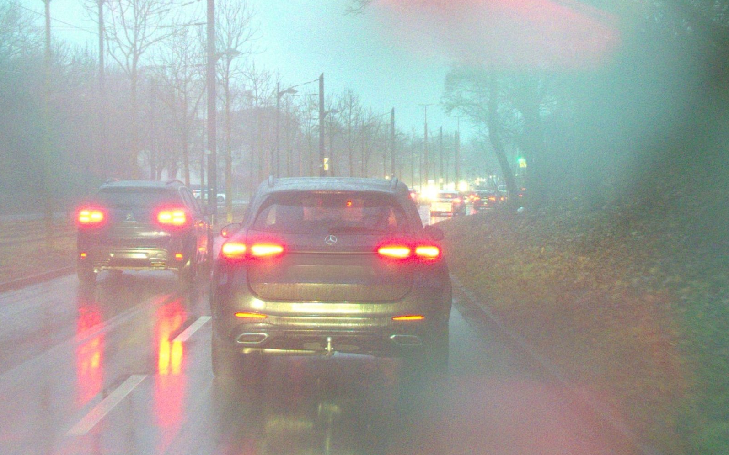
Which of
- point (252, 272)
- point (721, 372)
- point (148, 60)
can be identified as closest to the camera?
point (721, 372)

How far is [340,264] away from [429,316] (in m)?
0.74

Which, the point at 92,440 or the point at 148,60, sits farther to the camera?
the point at 148,60

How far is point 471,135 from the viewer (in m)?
11.2

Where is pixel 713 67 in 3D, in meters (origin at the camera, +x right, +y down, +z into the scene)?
(6.33, -2.88, 28.52)

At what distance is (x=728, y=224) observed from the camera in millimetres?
16597

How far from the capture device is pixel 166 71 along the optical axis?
49.7 m

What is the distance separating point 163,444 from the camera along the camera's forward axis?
36.1 feet

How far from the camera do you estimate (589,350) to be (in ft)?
43.4

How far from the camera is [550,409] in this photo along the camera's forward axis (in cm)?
1109

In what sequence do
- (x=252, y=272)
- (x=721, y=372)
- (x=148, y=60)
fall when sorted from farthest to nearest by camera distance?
(x=148, y=60)
(x=252, y=272)
(x=721, y=372)

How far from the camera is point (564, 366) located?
504 inches

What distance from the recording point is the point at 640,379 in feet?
36.3

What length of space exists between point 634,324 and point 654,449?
18.3 ft

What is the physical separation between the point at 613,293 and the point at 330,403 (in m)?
7.12

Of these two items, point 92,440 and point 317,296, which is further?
point 317,296

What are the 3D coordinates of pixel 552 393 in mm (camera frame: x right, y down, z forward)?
(1440, 1264, 12048)

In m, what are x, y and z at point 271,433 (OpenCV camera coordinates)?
(-0.65, 1.45, 11.10)

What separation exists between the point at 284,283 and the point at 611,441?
2744 mm

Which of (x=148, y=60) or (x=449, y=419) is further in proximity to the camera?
(x=148, y=60)

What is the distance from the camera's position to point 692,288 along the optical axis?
14870 millimetres

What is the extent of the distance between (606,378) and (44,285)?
13.9 meters

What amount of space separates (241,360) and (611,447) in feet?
9.66
